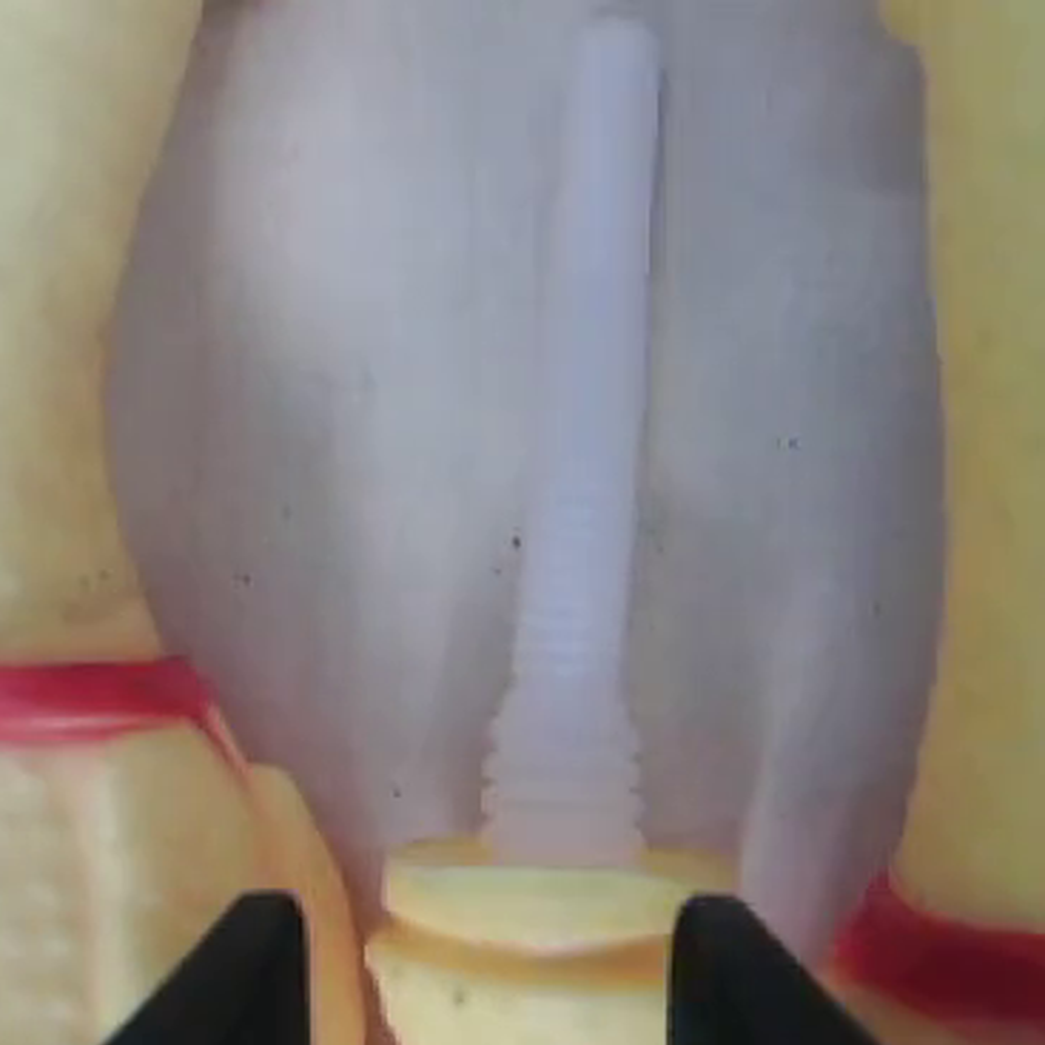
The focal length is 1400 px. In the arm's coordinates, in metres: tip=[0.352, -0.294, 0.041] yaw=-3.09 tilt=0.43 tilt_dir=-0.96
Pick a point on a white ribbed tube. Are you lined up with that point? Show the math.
White ribbed tube: at (559, 798)
Where the gripper would land: (538, 946)
Offset right in the picture ≈ -0.003 m
Offset up in the picture ≈ 0.010 m
Picture right, in the arm's axes = (cos(yaw), sin(yaw)) = (cos(-3.09), sin(-3.09)) = (-0.999, -0.052)
Picture up, in the arm's axes = (-sin(yaw), cos(yaw)) = (0.052, -0.999)
Move = offset right × picture right + offset up × picture up = -0.003 × (-0.999, -0.052) + 0.010 × (0.052, -0.999) = (0.004, -0.010) m
Goal = tip + move = (0.352, -0.294) + (0.004, -0.010) = (0.356, -0.304) m
Length of the move = √(0.004² + (-0.010)²) = 0.011 m
Lined up (within 0.02 m)? 0.011 < 0.02, so yes
